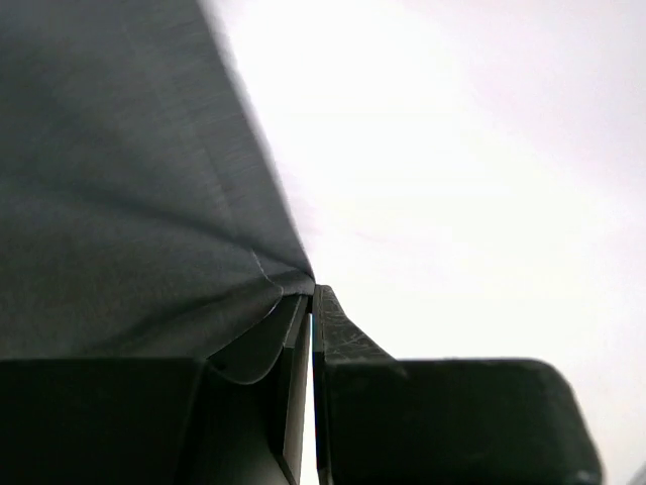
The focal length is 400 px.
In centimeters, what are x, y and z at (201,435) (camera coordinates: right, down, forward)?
(-1.2, 1.8, 3.8)

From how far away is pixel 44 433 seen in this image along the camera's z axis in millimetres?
30

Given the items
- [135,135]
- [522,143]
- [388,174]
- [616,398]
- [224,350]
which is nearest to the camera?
[224,350]

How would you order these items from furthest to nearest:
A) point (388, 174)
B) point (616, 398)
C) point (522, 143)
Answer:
point (616, 398)
point (522, 143)
point (388, 174)

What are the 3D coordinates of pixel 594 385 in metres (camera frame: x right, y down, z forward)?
(0.193, 0.099, 0.281)

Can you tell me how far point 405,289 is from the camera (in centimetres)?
17.3

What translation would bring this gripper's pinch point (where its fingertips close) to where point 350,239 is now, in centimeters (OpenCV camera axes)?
(1.5, -1.9, 0.2)

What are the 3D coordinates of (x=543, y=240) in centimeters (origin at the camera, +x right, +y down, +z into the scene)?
(11.1, -0.4, 20.0)

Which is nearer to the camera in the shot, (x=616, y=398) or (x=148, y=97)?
(x=148, y=97)

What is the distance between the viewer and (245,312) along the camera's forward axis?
141mm

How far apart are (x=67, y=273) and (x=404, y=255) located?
120mm

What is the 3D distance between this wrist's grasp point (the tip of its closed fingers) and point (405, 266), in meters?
0.045

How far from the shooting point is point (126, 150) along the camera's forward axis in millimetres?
106

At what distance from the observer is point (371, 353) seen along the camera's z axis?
82mm

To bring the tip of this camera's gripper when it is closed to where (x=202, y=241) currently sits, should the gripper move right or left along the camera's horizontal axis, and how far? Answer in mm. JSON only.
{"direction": "left", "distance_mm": 33}

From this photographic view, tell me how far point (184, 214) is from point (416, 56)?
0.316 feet

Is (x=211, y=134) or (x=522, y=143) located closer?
(x=211, y=134)

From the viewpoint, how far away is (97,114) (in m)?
0.100

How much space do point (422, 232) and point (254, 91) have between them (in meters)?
0.089

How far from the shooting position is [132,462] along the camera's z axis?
0.029 metres

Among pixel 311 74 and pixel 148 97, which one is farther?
pixel 311 74

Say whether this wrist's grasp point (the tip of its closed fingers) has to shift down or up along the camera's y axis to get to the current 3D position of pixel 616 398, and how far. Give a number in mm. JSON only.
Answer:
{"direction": "down", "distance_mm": 101}

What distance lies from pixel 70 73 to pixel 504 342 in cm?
22.0

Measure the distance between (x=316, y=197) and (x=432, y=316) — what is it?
86 mm

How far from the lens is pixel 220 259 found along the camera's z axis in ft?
0.419

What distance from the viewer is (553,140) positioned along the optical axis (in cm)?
18.1

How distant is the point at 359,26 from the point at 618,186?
6.82 inches
